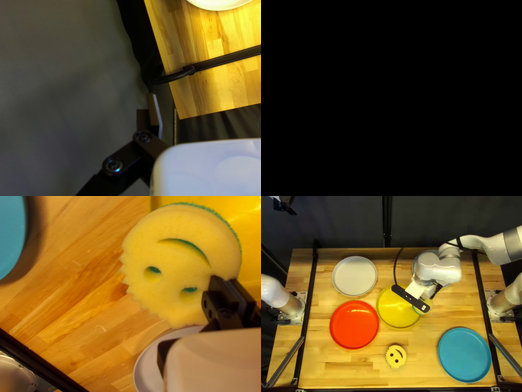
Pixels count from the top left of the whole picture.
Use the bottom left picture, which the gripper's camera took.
Need the camera-distance difference: the spot at pixel x=16, y=252 minus the spot at pixel x=228, y=305. Measure in cm. Round it.
15 centimetres
Tell me if the spot at pixel x=96, y=252 is beyond 50 centimetres from the camera. (Y/N)
N
Find the distance between the spot at pixel x=224, y=305 and the spot at pixel x=0, y=324. Measure in cm. Round it.
38 centimetres
Which is the more faraway one, the spot at pixel x=186, y=320 or the spot at pixel x=159, y=334?
the spot at pixel x=159, y=334
